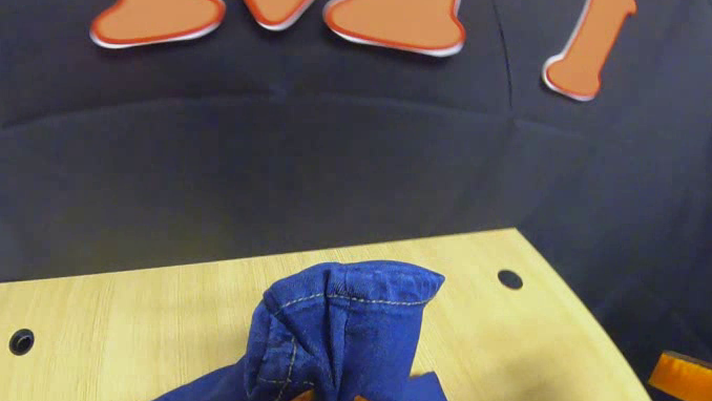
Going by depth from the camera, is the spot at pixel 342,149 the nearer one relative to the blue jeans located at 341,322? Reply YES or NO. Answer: NO.
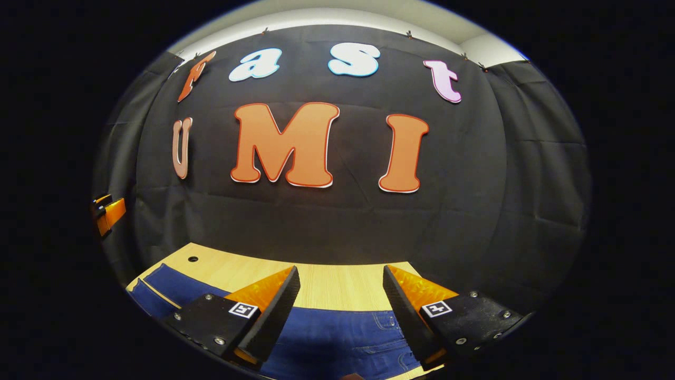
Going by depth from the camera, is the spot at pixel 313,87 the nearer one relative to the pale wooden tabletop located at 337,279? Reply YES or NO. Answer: YES.
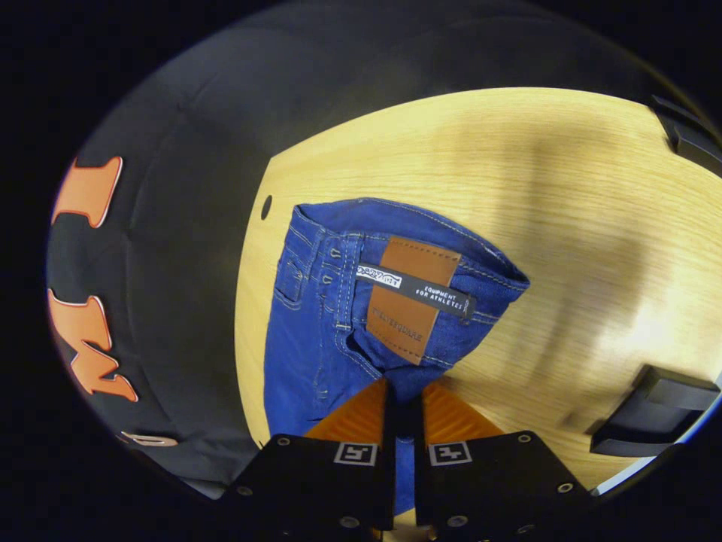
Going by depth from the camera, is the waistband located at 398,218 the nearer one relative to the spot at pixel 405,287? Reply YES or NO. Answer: NO.
